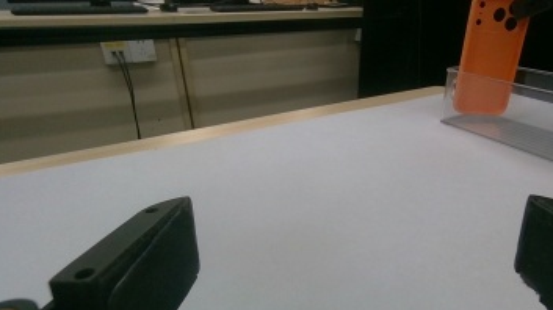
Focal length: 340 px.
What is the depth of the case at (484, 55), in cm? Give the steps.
True span ~ 7.2 cm
Edges: (462, 51), (517, 63)
Span in the image = sqrt((517 - 462)**2 + (63 - 51)**2) = 56 px
Depth = focal length * true span / span in the image = 340 * 7.2 / 56 = 43.7 cm
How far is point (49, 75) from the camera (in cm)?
112.8
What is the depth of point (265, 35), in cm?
151.1
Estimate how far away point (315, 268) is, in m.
0.230
